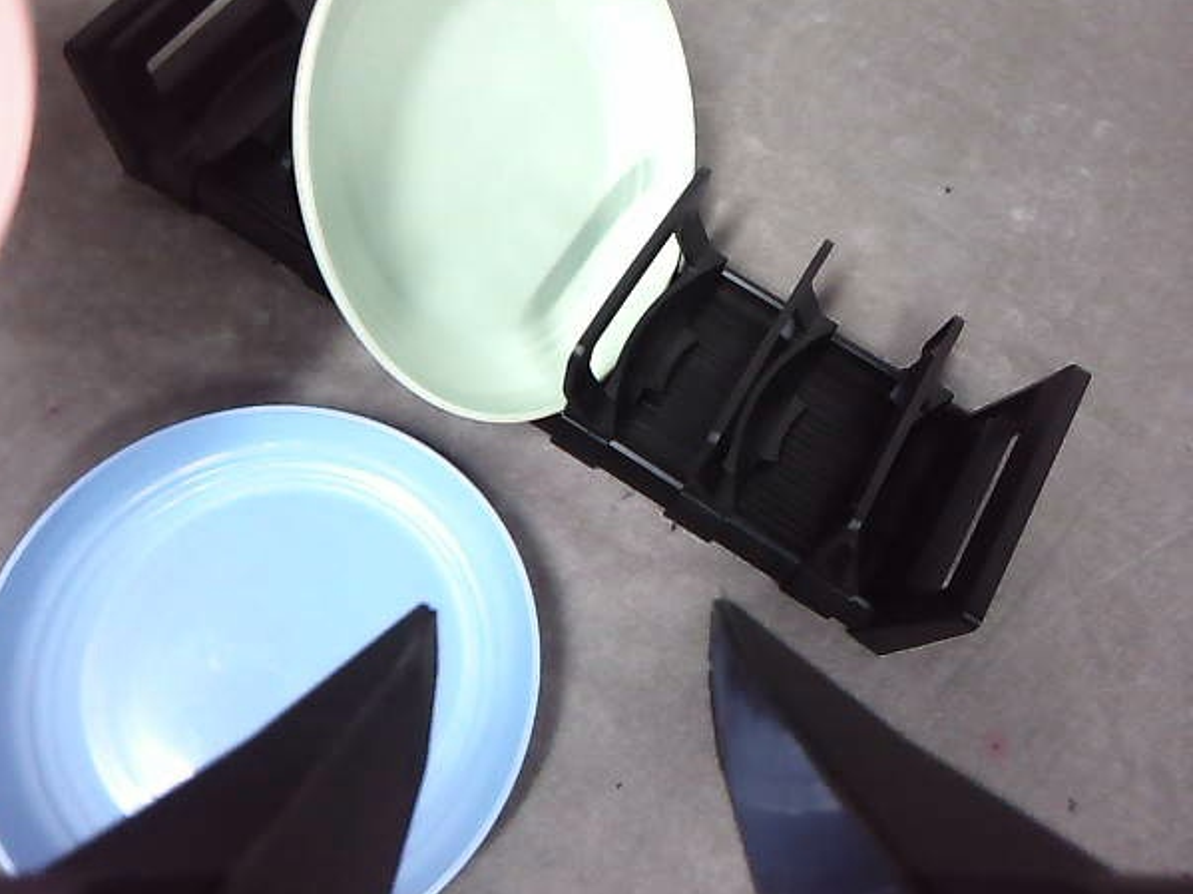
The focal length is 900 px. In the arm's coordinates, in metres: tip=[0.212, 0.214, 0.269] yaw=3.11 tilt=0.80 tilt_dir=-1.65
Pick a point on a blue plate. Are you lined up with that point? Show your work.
Blue plate: pixel (230, 558)
Going straight down, the gripper lands at: (534, 760)
Error right in the picture ≈ -0.121 m
Error up in the picture ≈ 0.071 m
Picture right, in the arm's axes = (cos(yaw), sin(yaw)) = (cos(3.11), sin(3.11)) = (-1.000, 0.032)
Picture up, in the arm's axes = (-sin(yaw), cos(yaw)) = (-0.032, -1.000)
Move = error right · picture right + error up · picture up = -0.121 · (-1.000, 0.032) + 0.071 · (-0.032, -1.000) = (0.119, -0.075) m
Goal = tip + move = (0.212, 0.214) + (0.119, -0.075) = (0.331, 0.139) m
Distance to move = √(0.119² + (-0.075)²) = 0.141 m
Lined up (within 0.02 m)? 0.141 ≥ 0.02, so no
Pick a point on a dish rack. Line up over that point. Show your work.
Dish rack: pixel (827, 460)
Going straight down, the gripper lands at: (534, 760)
Error right in the picture ≈ 0.126 m
Error up in the picture ≈ 0.126 m
Picture right, in the arm's axes = (cos(yaw), sin(yaw)) = (cos(3.11), sin(3.11)) = (-1.000, 0.032)
Picture up, in the arm's axes = (-sin(yaw), cos(yaw)) = (-0.032, -1.000)
Move = error right · picture right + error up · picture up = 0.126 · (-1.000, 0.032) + 0.126 · (-0.032, -1.000) = (-0.130, -0.122) m
Goal = tip + move = (0.212, 0.214) + (-0.130, -0.122) = (0.082, 0.092) m
Distance to move = √((-0.130)² + (-0.122)²) = 0.178 m
Lined up to begin with (within 0.02 m)? 0.178 ≥ 0.02, so no
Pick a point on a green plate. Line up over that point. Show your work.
Green plate: pixel (496, 100)
Going straight down, the gripper lands at: (534, 760)
Error right in the picture ≈ -0.024 m
Error up in the picture ≈ 0.232 m
Picture right, in the arm's axes = (cos(yaw), sin(yaw)) = (cos(3.11), sin(3.11)) = (-1.000, 0.032)
Picture up, in the arm's axes = (-sin(yaw), cos(yaw)) = (-0.032, -1.000)
Move = error right · picture right + error up · picture up = -0.024 · (-1.000, 0.032) + 0.232 · (-0.032, -1.000) = (0.017, -0.233) m
Goal = tip + move = (0.212, 0.214) + (0.017, -0.233) = (0.229, -0.019) m
Distance to move = √(0.017² + (-0.233)²) = 0.234 m
Lined up to begin with (within 0.02 m)? 0.234 ≥ 0.02, so no
